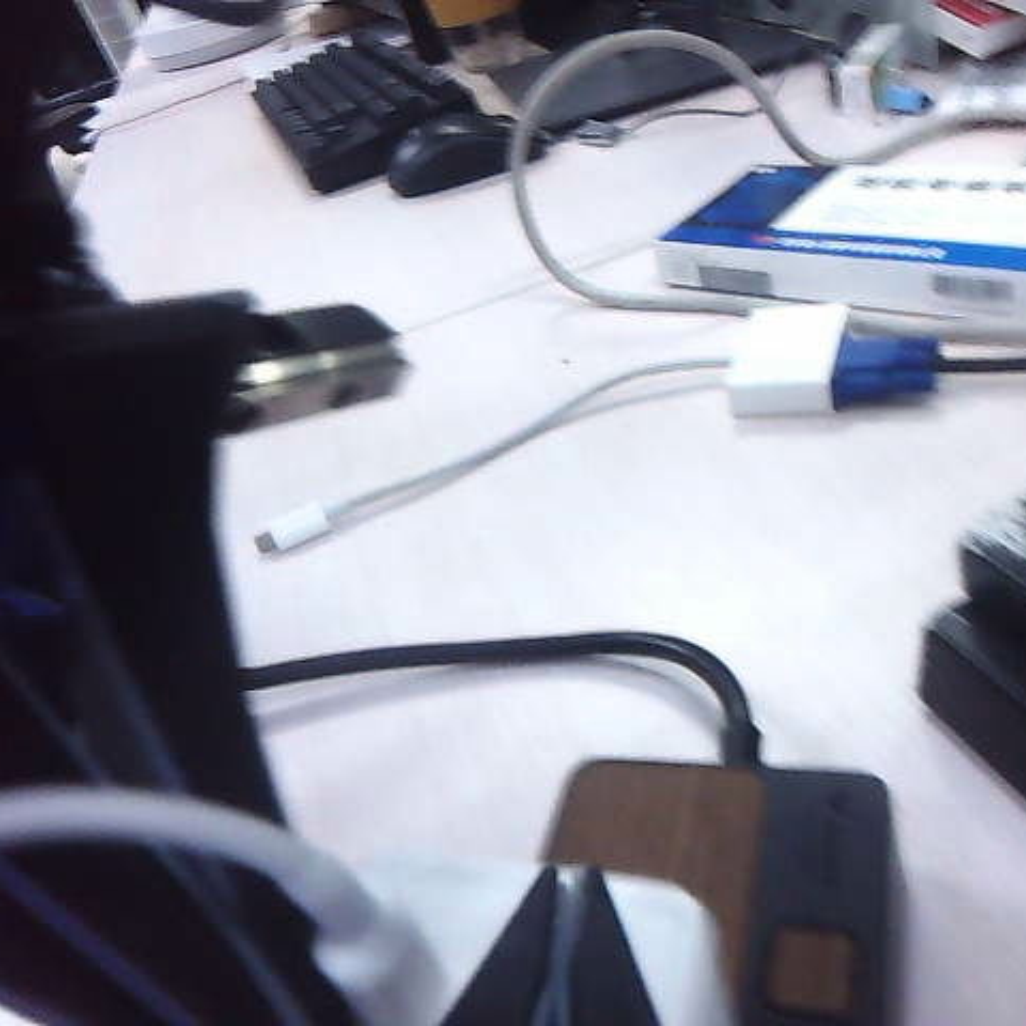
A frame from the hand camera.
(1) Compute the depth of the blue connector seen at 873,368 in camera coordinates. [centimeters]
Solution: 35.5 cm
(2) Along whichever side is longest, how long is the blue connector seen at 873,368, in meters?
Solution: 0.036 m
